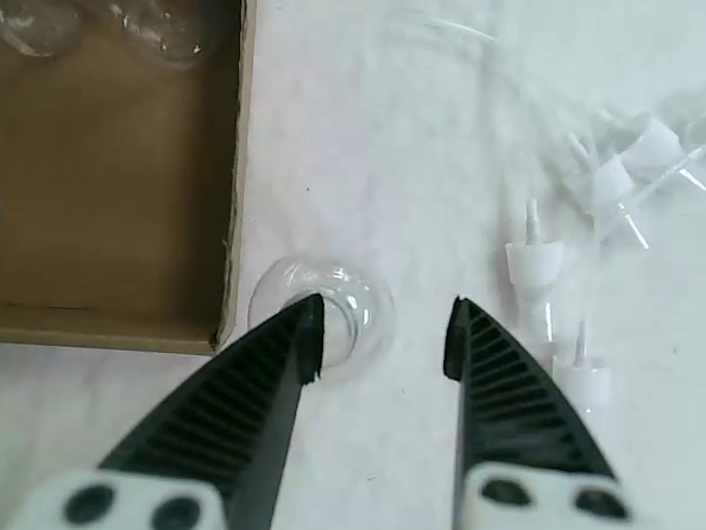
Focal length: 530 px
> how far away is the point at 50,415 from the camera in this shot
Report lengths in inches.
8.9 in
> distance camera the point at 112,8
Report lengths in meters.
0.222 m
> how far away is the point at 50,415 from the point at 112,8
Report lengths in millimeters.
170 mm
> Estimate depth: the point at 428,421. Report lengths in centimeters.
24.0 cm
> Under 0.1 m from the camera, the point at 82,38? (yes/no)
no
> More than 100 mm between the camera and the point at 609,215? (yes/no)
yes
